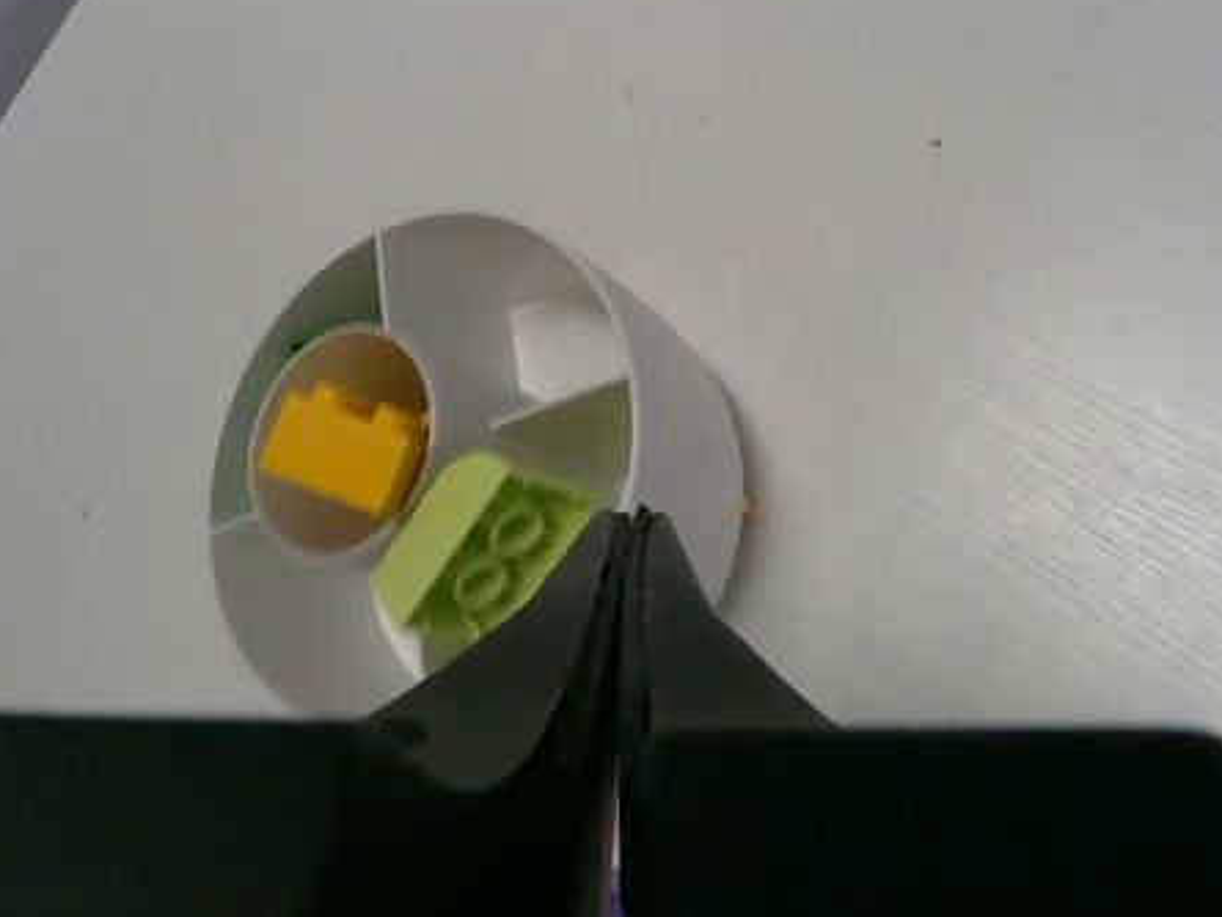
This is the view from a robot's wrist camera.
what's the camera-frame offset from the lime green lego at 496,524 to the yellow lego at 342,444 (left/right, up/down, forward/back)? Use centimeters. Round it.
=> left: 4; up: 2; forward: 0
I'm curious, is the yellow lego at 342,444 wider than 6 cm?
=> No
